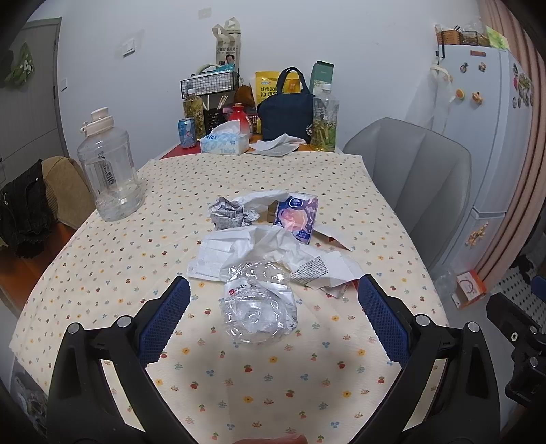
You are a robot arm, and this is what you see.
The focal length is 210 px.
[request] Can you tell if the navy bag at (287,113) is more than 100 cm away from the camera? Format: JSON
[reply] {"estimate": false}
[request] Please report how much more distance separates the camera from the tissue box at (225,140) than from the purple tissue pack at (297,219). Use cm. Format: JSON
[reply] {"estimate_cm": 29.9}
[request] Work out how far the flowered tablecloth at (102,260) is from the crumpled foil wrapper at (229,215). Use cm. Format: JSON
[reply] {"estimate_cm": 23.6}
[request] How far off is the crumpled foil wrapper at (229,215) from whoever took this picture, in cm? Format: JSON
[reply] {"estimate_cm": 26.4}
